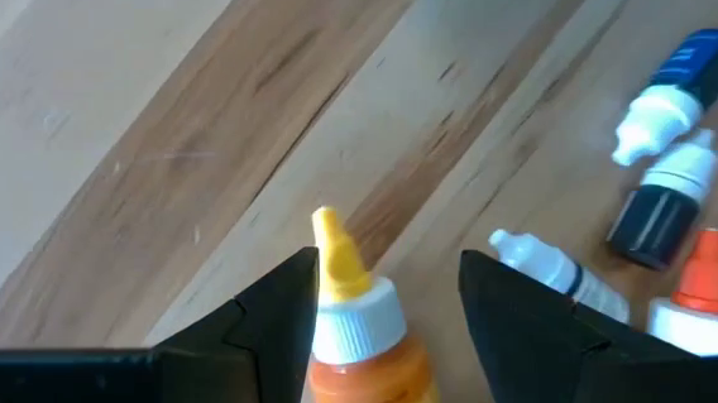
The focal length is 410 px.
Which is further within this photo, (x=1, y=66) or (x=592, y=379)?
(x=1, y=66)

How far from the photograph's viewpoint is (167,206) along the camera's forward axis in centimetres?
12.8

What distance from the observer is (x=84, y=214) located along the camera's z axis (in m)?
0.126

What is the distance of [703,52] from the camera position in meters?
0.132

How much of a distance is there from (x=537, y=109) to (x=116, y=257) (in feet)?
0.477

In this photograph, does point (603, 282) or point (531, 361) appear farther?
point (603, 282)

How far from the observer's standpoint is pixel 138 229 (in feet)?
0.419

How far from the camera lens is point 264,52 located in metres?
0.128

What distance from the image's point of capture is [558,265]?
0.126 meters

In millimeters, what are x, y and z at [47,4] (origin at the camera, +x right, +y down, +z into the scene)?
(-93, -59, 120)

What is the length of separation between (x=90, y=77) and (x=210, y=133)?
39 mm

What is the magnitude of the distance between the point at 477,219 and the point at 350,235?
4.3 centimetres

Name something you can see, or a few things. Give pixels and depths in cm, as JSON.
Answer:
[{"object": "orange bottle", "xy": [359, 346], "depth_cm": 11.1}]

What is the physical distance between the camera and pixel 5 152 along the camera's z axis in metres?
0.122

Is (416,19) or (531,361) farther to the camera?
(416,19)

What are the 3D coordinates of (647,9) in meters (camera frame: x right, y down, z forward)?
(0.100, -0.067, 0.140)

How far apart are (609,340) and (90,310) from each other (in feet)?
0.460

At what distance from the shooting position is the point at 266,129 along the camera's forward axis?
130 millimetres
